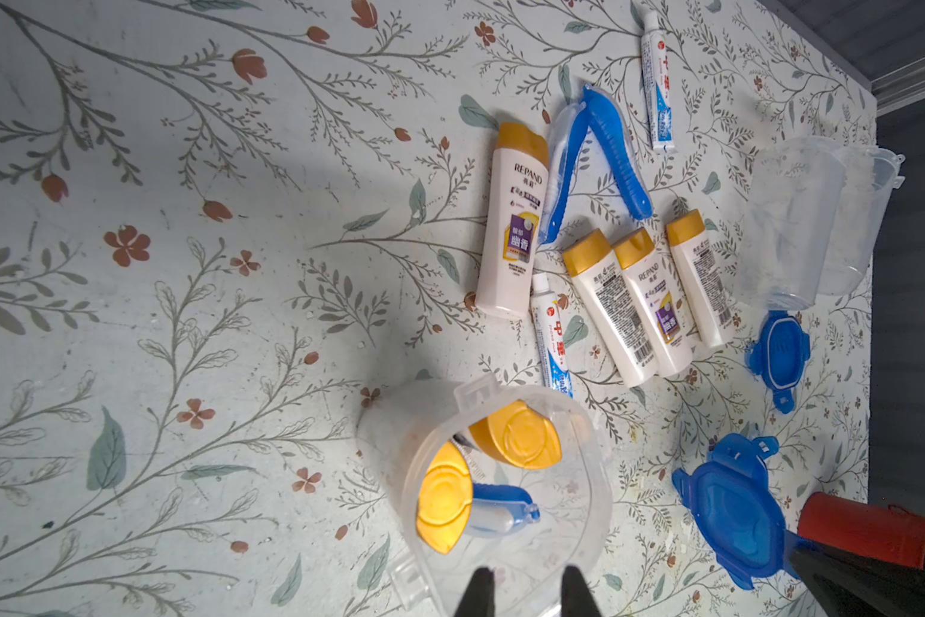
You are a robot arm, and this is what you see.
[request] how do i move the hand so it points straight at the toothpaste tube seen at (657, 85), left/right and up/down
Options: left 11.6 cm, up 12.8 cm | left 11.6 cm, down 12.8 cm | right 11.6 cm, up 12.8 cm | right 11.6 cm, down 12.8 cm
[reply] right 11.6 cm, up 12.8 cm
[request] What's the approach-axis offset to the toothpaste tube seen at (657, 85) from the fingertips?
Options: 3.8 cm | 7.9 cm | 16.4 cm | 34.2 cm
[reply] 34.2 cm
